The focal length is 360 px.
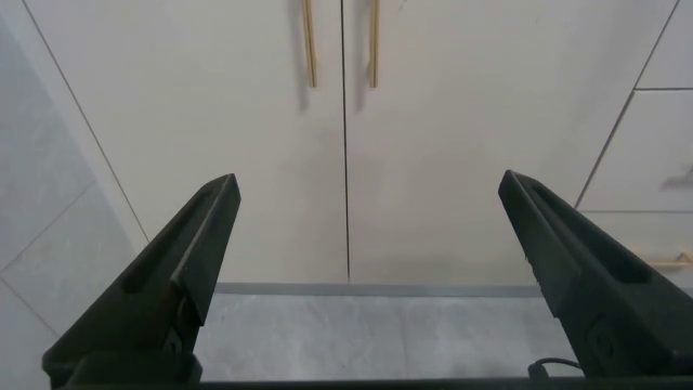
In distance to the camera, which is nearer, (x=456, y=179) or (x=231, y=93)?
(x=231, y=93)

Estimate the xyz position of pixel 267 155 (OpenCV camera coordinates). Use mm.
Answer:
(-124, -74, 573)

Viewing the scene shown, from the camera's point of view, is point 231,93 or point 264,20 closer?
point 264,20

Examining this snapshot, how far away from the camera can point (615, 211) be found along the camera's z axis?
2.041 feet

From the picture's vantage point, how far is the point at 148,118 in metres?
0.538

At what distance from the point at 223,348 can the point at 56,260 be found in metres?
0.379

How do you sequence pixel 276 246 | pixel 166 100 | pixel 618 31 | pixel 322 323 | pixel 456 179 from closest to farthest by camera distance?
pixel 618 31, pixel 166 100, pixel 456 179, pixel 276 246, pixel 322 323

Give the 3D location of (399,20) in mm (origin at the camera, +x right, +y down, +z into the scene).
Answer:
(68, -227, 439)

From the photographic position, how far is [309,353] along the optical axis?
769mm

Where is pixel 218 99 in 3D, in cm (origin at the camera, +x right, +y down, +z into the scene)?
(-18.5, -14.9, 51.4)

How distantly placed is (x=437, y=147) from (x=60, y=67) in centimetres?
56.5

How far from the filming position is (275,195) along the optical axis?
0.624 meters

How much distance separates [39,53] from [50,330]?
16.22 inches

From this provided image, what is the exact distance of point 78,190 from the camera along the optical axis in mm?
580

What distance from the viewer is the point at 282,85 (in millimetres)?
498

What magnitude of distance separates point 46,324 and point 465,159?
699 mm

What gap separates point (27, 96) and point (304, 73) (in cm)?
39.3

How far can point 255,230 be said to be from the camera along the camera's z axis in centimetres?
68.0

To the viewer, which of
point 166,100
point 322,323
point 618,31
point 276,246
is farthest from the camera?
point 322,323

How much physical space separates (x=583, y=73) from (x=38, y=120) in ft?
2.541

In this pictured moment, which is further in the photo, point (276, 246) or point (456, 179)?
point (276, 246)

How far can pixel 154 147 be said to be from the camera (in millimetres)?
570

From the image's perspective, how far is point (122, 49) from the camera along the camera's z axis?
474mm
